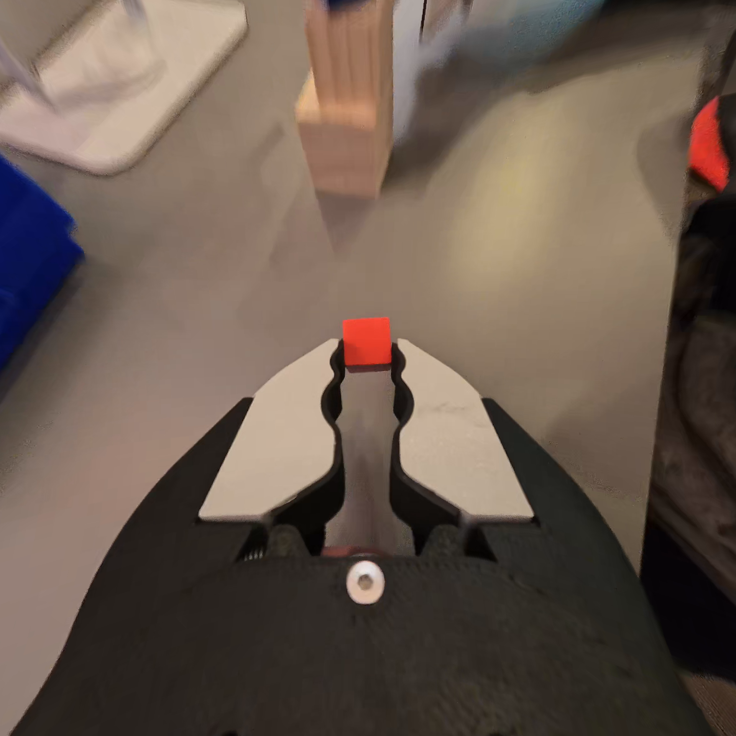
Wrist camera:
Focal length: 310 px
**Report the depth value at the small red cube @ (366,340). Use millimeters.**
Depth: 130 millimeters.

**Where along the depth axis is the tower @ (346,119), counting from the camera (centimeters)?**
The tower @ (346,119) sits about 18.3 centimeters away.

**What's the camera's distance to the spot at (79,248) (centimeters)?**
That's 22.6 centimeters.

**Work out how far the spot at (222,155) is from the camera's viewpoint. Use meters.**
It's roughly 0.253 meters from the lens.

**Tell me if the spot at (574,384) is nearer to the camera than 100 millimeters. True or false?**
False

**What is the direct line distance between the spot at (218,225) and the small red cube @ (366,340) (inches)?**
Approximately 7.0 inches.

